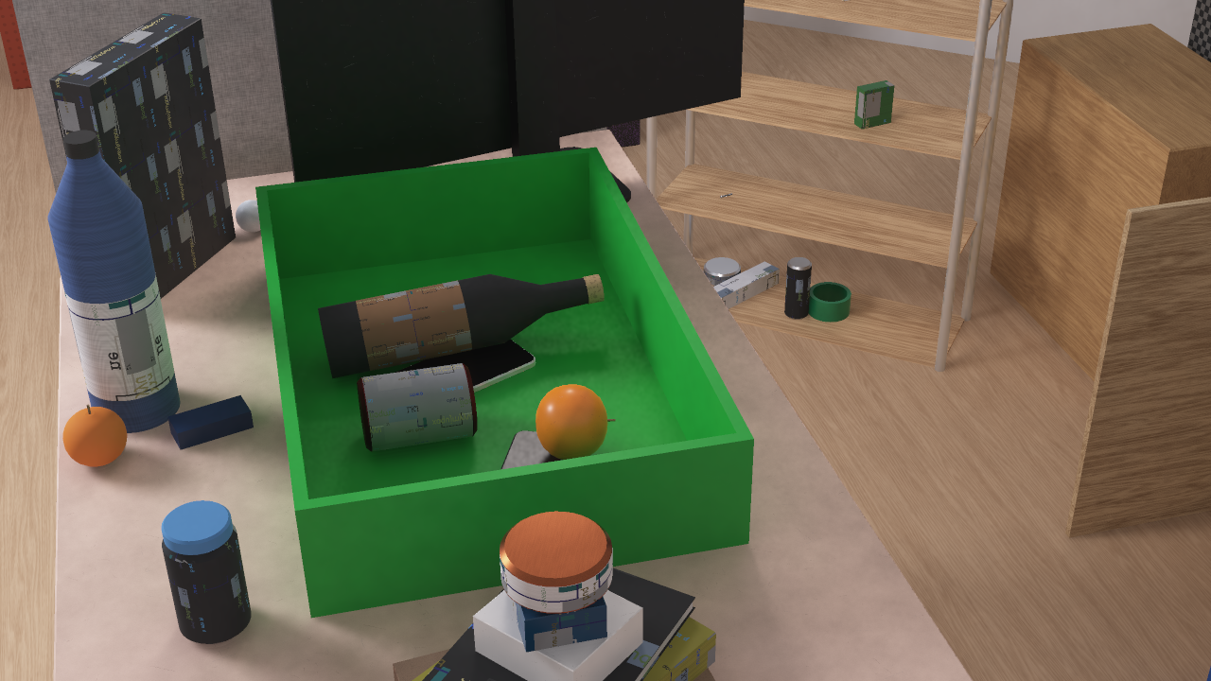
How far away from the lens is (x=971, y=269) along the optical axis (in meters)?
3.422

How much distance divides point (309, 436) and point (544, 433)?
10.03 inches

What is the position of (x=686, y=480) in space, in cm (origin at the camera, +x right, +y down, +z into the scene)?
(7.1, 12.3, 139.5)

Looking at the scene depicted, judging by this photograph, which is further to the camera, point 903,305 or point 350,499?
point 903,305

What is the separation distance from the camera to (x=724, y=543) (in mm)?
1446

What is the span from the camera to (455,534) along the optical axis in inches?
53.79

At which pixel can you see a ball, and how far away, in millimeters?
(248, 216), 1933 millimeters

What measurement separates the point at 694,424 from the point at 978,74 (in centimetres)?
165.1

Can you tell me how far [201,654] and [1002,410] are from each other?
2195 mm

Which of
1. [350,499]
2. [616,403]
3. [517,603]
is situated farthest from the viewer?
[616,403]

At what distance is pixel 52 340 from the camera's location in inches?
136.63

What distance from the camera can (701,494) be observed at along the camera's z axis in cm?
140.8

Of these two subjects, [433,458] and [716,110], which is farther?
[716,110]

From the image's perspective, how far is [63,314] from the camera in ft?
5.914

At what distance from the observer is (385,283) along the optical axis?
6.060 ft

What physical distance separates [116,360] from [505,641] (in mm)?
577

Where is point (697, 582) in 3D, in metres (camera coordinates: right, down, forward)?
(0.082, 0.216, 1.411)

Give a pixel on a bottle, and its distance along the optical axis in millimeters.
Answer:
(112,289), 1519 millimeters

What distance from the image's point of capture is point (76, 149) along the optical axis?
146.7 cm
